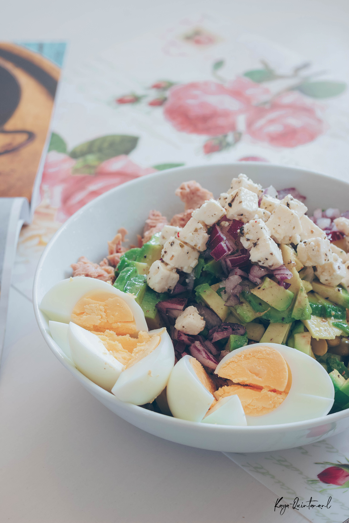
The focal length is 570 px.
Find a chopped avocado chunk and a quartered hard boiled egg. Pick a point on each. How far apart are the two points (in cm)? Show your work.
Chopped avocado chunk: pixel (295, 285), depth ≈ 24.3 cm
Quartered hard boiled egg: pixel (276, 384), depth ≈ 22.2 cm
Gap across the image ≈ 4.0 cm
Depth gap = 24.3 − 22.2 = 2.1 cm
Total distance = √(gap across the image² + depth gap²) = √(4.0² + 2.1²) = 4.5 cm
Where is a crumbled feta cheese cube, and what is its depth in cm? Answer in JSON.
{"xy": [260, 244], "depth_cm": 23.5}
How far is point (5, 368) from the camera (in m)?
0.28
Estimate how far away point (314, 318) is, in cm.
24.7
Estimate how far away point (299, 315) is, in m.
0.24
